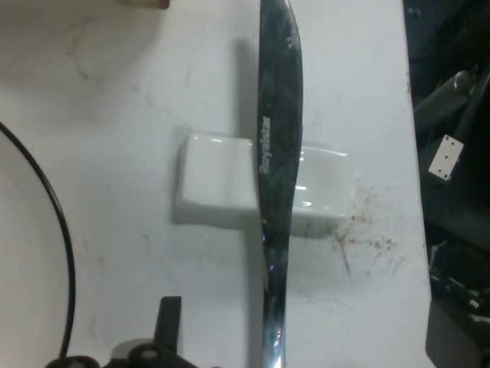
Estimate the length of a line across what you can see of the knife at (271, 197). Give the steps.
Real size: about 1.4 cm
Edge pixels: (257, 197), (293, 198)
Size in the image = sqrt((293 - 257)^2 + (198 - 197)^2) = 36 px
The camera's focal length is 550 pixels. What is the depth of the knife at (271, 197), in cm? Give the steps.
Distance = focal length * real size / size in the image = 550 * 1.4 / 36 = 21.4 cm
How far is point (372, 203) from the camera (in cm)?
24.4
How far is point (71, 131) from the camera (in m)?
0.238
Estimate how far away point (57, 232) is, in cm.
21.4
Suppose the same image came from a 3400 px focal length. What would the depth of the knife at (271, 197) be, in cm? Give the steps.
Distance = focal length * real size / size in the image = 3400 * 1.4 / 36 = 132.2 cm
